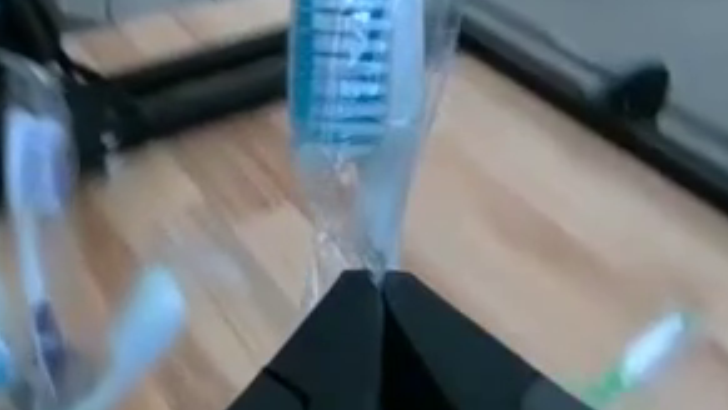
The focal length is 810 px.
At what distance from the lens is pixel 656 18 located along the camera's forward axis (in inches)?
109.08

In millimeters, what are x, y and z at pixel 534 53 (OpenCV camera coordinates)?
(132, -120, 647)

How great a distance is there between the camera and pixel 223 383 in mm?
401

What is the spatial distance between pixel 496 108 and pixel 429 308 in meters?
0.533

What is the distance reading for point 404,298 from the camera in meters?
0.097

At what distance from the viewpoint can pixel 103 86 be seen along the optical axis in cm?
54.8

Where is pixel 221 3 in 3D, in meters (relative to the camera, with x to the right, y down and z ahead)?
(-0.127, -0.179, 0.706)

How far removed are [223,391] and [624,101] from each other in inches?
14.09

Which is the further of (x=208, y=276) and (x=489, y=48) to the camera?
(x=489, y=48)

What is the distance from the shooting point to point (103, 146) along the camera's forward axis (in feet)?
1.680

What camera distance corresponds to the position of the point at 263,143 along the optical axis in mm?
559

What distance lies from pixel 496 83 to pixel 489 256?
0.660 feet

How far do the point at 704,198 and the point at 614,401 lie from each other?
0.188 m

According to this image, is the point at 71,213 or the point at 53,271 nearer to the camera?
the point at 53,271

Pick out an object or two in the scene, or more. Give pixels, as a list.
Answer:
- clear wrapper (346, 13)

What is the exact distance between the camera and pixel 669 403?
1.356 feet

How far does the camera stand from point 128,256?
18.26 inches

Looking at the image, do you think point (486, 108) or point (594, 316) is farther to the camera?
point (486, 108)
